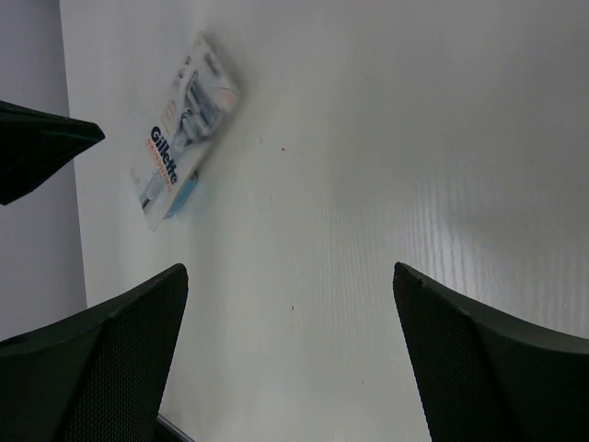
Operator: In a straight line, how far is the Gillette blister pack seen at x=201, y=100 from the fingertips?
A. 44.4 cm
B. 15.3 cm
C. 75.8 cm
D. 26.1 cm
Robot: D. 26.1 cm
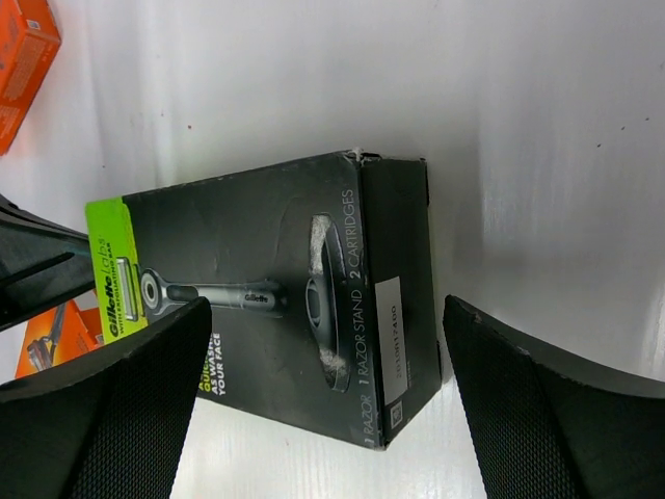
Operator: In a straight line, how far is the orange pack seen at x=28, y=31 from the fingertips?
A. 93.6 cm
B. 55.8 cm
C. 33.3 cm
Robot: C. 33.3 cm
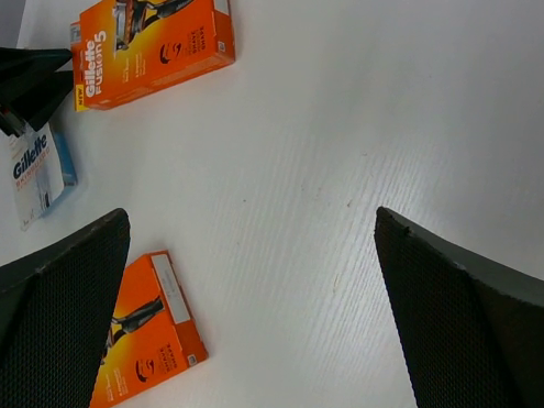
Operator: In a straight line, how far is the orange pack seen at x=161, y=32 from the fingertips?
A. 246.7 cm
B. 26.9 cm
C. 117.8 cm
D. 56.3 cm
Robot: B. 26.9 cm
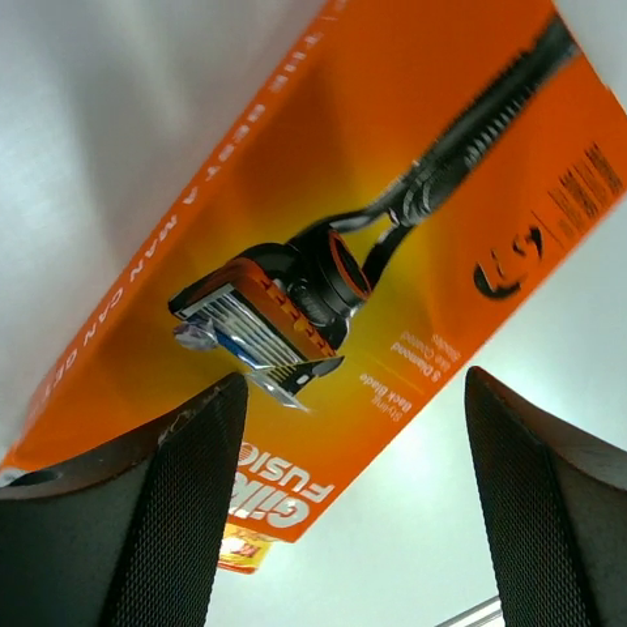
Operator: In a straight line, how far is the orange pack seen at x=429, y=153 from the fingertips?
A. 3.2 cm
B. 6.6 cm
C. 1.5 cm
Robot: B. 6.6 cm
